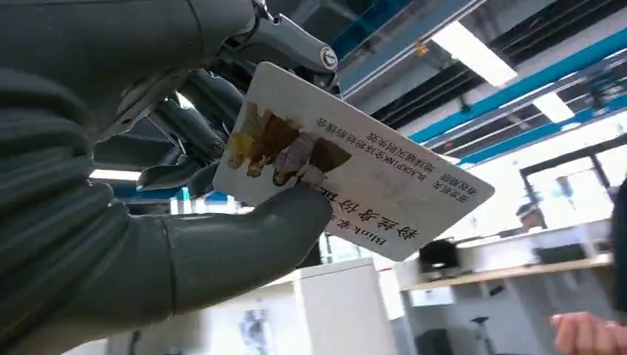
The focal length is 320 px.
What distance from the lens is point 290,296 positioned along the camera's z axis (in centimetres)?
80.8

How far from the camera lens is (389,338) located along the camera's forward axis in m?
0.598

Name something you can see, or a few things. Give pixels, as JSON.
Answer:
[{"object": "white card", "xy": [356, 171]}]
